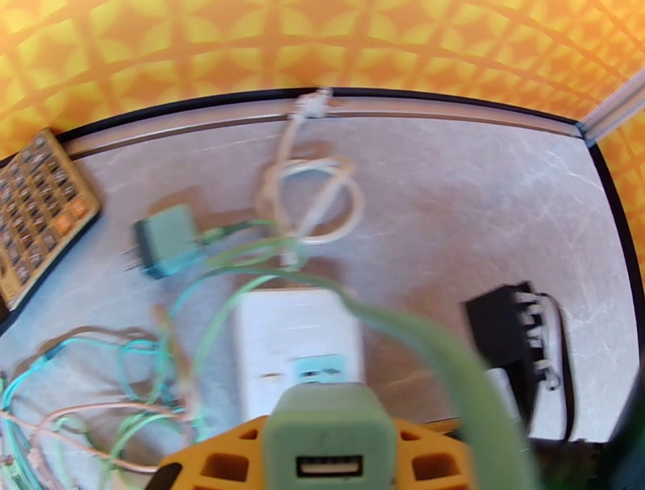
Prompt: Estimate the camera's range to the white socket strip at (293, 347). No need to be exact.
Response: 8 in

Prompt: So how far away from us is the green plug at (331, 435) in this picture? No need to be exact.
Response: 2 in

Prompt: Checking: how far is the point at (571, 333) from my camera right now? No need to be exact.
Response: 12 in

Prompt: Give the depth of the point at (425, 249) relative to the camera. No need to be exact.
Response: 11 in

